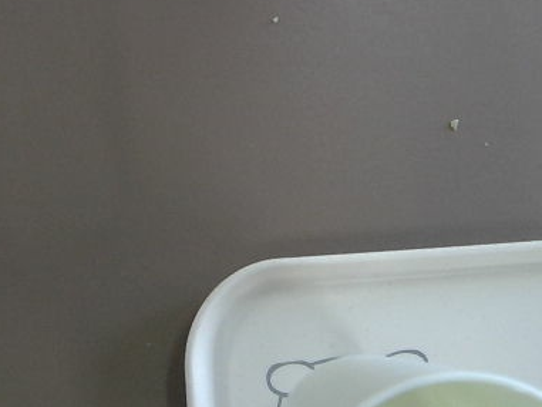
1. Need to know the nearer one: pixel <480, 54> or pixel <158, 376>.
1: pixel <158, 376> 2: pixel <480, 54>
1
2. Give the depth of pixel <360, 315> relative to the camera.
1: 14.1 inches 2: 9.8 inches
2
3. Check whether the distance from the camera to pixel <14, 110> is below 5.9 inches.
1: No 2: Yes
1
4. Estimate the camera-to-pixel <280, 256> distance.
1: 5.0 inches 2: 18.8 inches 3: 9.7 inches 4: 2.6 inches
3
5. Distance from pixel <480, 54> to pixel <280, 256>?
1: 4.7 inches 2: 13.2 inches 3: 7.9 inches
1
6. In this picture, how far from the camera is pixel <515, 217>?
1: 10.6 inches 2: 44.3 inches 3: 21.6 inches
1
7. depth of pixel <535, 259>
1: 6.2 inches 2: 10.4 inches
2
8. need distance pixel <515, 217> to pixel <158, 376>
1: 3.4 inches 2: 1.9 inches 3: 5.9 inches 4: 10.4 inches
3
